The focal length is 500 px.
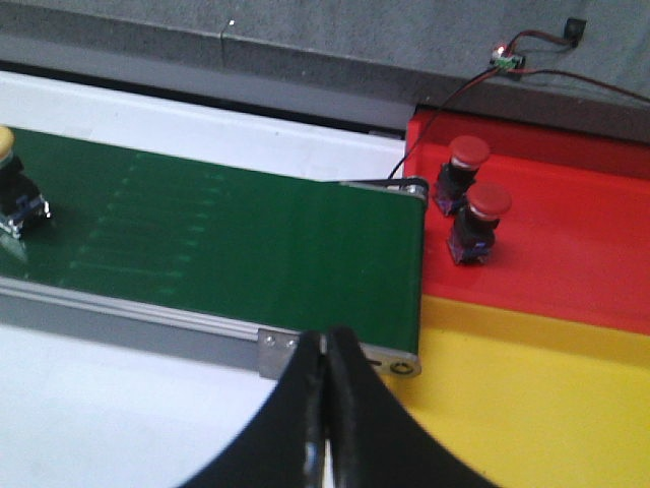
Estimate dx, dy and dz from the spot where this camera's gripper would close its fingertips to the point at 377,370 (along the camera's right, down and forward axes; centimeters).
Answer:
(3.6, 6.4, 23.2)

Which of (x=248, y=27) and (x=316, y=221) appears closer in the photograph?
(x=316, y=221)

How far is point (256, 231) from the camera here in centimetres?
39.6

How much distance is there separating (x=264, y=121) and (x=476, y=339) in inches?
13.66

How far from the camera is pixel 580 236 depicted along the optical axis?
514 millimetres

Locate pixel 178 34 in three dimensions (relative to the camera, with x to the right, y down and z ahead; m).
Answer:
(-0.152, -0.211, 0.536)

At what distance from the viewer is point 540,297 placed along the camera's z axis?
458 mm

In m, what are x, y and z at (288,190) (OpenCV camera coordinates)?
(-0.028, -0.036, 0.427)

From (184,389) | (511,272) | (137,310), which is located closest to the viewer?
(137,310)

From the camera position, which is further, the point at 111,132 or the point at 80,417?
the point at 111,132

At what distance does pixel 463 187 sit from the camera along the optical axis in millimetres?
490

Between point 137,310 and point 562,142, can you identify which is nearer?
point 137,310

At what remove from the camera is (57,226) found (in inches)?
15.12

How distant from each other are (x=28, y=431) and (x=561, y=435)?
1.261 feet

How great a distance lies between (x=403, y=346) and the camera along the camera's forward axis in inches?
13.38

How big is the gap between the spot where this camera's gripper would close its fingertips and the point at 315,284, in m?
0.25

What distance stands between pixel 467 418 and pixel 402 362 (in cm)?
8.7

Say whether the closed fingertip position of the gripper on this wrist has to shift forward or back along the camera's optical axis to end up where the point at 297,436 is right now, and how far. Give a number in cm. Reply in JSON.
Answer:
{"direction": "back", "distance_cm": 4.5}

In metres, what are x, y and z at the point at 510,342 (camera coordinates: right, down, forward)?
(0.159, 0.092, 0.424)

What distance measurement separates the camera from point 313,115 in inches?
23.66

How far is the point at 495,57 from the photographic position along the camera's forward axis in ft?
1.74

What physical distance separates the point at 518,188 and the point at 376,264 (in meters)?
0.26

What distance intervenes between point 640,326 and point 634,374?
4.1 centimetres

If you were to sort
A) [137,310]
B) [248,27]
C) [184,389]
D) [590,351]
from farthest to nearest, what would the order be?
[248,27]
[590,351]
[184,389]
[137,310]

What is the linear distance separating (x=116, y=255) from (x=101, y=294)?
3.4 centimetres

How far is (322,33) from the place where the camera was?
1.812ft

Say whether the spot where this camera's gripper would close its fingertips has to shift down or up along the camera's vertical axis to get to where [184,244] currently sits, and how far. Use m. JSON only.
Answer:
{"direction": "up", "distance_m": 0.023}
